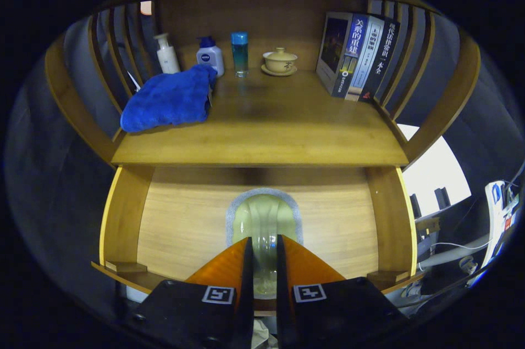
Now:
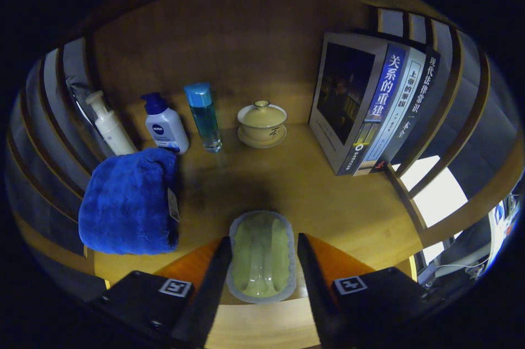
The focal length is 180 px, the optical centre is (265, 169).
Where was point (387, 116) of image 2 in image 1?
[361, 54]
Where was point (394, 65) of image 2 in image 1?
[359, 24]
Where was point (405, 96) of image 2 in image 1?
[372, 43]
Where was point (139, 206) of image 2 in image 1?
[189, 88]
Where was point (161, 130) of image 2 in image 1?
[208, 58]
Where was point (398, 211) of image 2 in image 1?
[381, 126]
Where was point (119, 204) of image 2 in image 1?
[170, 90]
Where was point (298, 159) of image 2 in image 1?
[304, 86]
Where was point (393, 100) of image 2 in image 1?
[363, 44]
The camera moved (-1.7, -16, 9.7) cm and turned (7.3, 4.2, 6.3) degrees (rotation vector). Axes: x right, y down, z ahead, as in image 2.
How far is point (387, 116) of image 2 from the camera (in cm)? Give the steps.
In image 1: (361, 54)
Lens distortion: too large to triangulate
Estimated depth ≈ 17.8 cm
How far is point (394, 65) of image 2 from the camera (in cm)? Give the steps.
In image 1: (359, 24)
Lens distortion: too large to triangulate
Estimated depth ≈ 12.0 cm
